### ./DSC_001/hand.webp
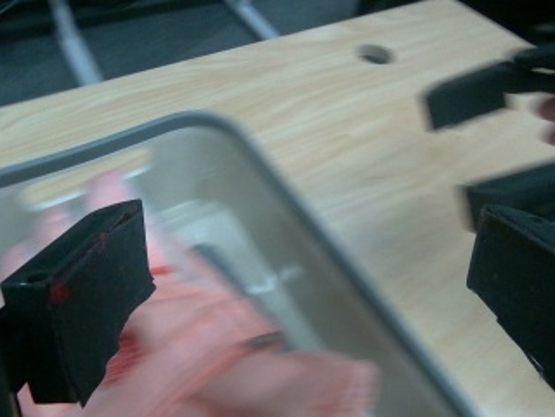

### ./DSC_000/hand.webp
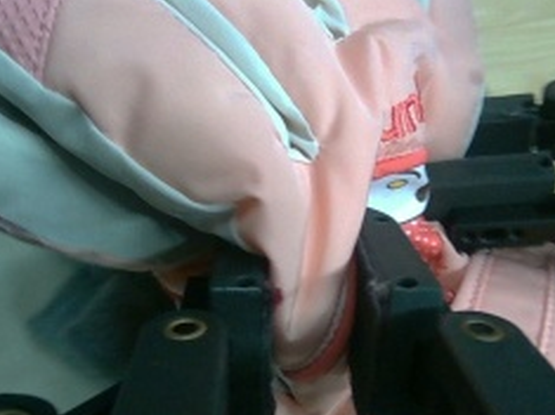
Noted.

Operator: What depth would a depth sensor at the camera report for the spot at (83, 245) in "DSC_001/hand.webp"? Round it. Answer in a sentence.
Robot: The depth at the spot at (83, 245) in "DSC_001/hand.webp" is 7 cm.
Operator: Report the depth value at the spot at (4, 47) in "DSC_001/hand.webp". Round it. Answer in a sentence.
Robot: The depth of the spot at (4, 47) in "DSC_001/hand.webp" is 138 cm.
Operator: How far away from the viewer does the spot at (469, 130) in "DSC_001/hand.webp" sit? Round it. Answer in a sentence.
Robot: The photo places the spot at (469, 130) in "DSC_001/hand.webp" at a depth of 43 cm.
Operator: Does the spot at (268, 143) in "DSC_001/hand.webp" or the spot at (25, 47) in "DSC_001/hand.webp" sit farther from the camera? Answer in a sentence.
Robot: Of the spot at (268, 143) in "DSC_001/hand.webp" and the spot at (25, 47) in "DSC_001/hand.webp", the one farther from the camera is the spot at (25, 47) in "DSC_001/hand.webp".
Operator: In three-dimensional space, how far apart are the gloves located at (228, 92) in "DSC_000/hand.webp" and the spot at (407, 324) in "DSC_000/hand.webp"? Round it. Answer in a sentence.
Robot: The real-world distance between the gloves located at (228, 92) in "DSC_000/hand.webp" and the spot at (407, 324) in "DSC_000/hand.webp" is approximately 4 cm.
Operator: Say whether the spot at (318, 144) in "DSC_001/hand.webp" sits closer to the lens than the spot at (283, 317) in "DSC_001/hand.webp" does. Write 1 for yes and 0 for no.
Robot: 0
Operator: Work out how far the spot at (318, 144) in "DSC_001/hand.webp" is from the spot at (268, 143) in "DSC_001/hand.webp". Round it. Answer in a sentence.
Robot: Going straight from the spot at (318, 144) in "DSC_001/hand.webp" to the spot at (268, 143) in "DSC_001/hand.webp" covers 5 cm.
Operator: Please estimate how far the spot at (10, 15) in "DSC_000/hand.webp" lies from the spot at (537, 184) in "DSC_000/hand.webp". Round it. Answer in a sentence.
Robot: The Euclidean distance from the spot at (10, 15) in "DSC_000/hand.webp" to the spot at (537, 184) in "DSC_000/hand.webp" measures 9 cm.
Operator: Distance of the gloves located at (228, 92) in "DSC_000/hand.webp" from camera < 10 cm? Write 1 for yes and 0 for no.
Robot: 1
